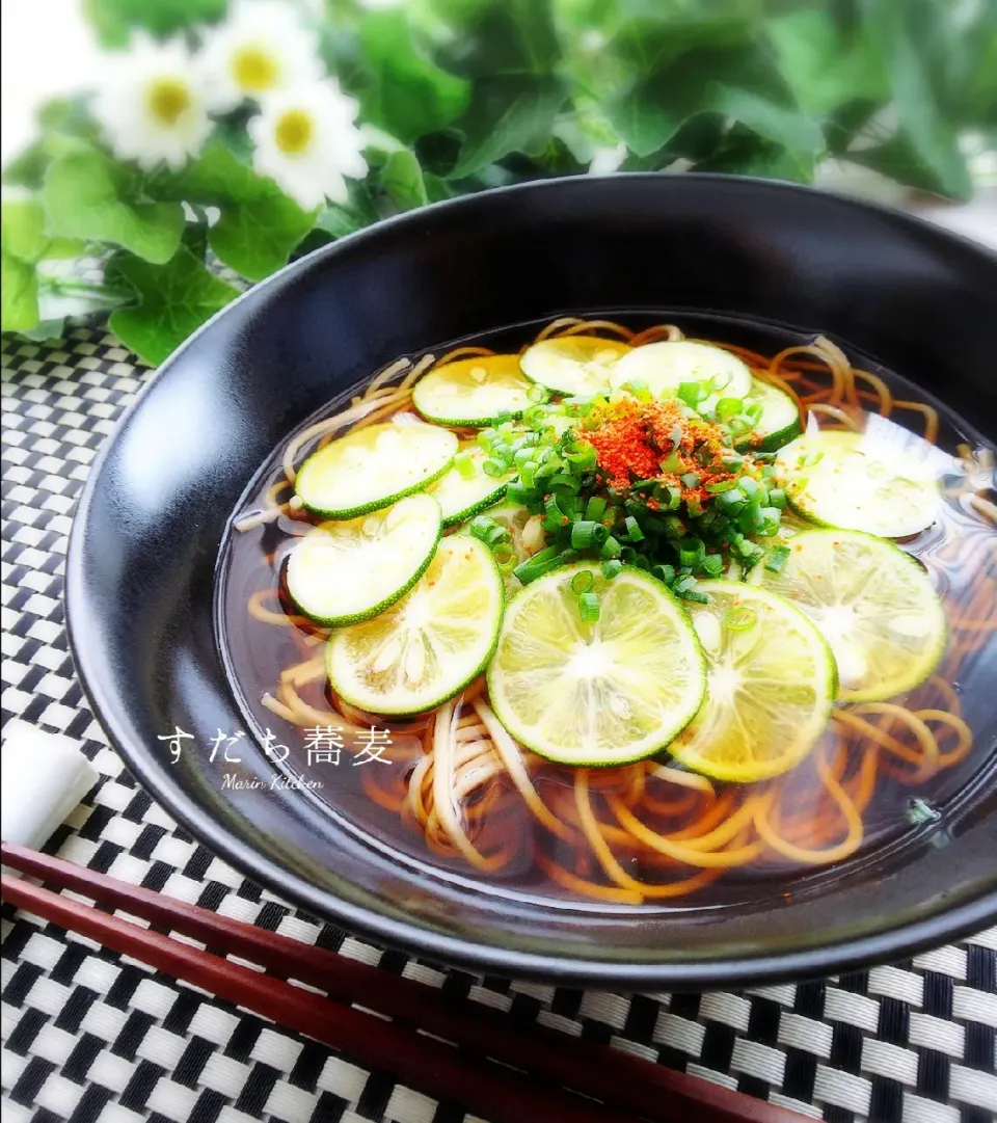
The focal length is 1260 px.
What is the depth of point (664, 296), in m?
0.312
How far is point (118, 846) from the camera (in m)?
0.245
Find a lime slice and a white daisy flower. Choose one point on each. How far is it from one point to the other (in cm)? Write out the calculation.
Lime slice: at (596, 668), depth ≈ 23.7 cm
White daisy flower: at (153, 103), depth ≈ 30.7 cm
Offset across the image ≈ 16.7 cm
Depth offset = 30.7 − 23.7 = 7.0 cm
Distance = √(offset across the image² + depth offset²) = √(16.7² + 7.0²) = 18.1 cm
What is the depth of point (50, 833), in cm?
24.5
